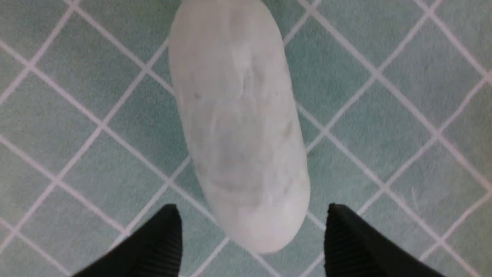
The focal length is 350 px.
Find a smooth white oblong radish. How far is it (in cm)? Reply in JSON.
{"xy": [231, 77], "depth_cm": 13.6}
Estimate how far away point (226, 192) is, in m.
0.152
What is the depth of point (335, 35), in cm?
18.8
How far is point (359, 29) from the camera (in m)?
0.188
